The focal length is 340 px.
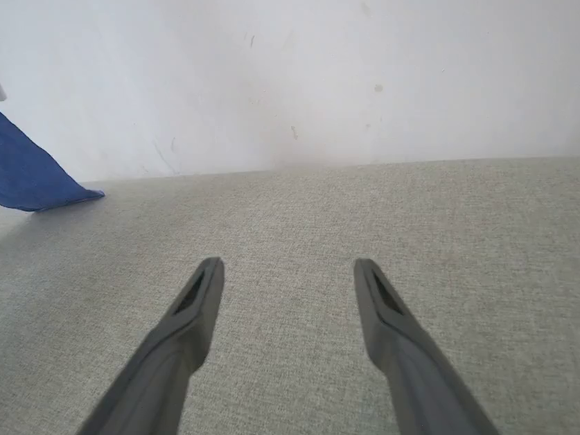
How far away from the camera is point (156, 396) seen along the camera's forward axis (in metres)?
0.063

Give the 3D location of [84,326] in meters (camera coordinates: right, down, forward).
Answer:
(-0.137, 0.073, 0.224)

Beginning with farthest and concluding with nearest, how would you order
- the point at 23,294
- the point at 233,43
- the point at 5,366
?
the point at 233,43 → the point at 23,294 → the point at 5,366

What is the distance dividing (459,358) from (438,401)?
4.14 inches

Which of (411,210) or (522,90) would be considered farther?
(522,90)

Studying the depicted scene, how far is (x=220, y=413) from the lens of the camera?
0.514 ft

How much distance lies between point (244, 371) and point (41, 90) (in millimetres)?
696

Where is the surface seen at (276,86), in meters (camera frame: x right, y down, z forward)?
(-0.019, -0.179, 0.470)

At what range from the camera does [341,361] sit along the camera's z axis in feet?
0.540

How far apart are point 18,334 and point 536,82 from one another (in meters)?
0.528

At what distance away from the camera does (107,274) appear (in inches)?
10.55

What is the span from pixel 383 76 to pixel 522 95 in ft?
0.508

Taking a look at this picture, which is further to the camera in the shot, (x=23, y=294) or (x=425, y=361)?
(x=23, y=294)

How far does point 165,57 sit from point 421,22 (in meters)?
0.348

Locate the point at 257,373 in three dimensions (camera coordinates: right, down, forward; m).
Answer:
(-0.016, 0.077, 0.169)

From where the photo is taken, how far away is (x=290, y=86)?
46.3 cm

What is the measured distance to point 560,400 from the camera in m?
0.130

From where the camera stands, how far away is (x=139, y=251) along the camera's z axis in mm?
288

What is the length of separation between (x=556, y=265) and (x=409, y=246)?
0.079 m

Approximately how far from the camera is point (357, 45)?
40.4 centimetres

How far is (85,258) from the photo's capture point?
0.298m

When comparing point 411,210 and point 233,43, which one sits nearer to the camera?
point 411,210

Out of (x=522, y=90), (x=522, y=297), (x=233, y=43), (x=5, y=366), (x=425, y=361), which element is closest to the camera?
(x=425, y=361)
